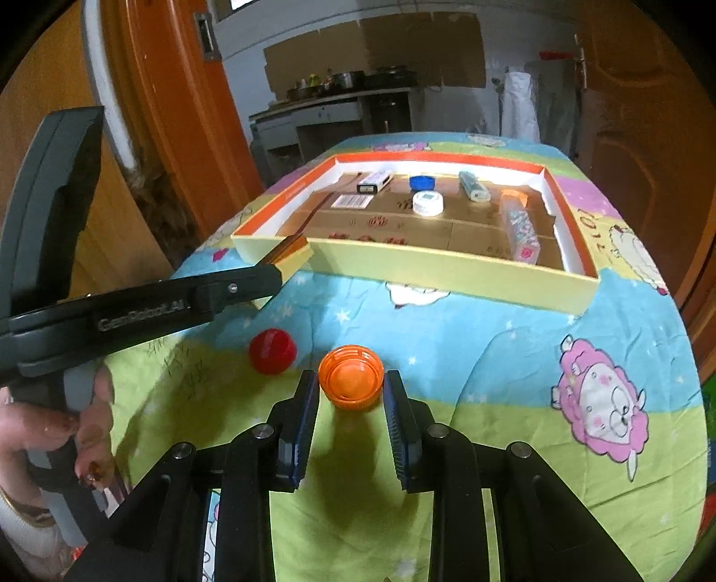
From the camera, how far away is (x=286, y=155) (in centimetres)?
190.8

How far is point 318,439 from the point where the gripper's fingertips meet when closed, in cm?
3.7

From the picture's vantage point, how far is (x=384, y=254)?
0.181 meters

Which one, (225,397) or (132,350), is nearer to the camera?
(225,397)

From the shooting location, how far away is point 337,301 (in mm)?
198

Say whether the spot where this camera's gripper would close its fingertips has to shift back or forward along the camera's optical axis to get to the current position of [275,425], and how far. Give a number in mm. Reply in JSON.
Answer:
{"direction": "back", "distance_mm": 48}

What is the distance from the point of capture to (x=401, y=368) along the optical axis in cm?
15.0

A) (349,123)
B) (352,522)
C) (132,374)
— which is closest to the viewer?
(352,522)

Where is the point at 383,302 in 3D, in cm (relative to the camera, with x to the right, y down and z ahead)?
(2.1, -0.3, 18.8)

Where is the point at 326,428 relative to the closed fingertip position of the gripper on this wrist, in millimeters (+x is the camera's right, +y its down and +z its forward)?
(-15, 26, 4)

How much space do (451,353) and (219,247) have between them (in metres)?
0.277

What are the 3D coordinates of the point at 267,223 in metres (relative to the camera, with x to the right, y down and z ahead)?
(-0.091, -0.089, 0.277)

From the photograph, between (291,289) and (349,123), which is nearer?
(291,289)

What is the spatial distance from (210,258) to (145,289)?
0.801ft

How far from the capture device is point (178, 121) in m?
0.241

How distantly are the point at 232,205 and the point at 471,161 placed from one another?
1.119 feet

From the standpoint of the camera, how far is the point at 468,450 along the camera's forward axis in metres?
0.066

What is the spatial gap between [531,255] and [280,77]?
263.8 centimetres

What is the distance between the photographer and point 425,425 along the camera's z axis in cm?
8.3

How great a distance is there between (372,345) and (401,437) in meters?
0.091

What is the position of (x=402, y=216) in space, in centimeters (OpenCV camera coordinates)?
(4.8, -8.6, 25.2)

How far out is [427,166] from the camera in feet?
1.072

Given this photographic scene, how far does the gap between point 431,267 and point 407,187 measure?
0.171 m

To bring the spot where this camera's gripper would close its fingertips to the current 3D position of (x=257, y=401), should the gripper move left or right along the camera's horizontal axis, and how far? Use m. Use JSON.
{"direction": "left", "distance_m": 0.058}

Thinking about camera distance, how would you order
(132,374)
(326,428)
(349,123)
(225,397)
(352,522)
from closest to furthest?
(352,522)
(326,428)
(225,397)
(132,374)
(349,123)

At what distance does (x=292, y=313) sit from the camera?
0.651 ft

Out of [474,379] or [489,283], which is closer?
[474,379]
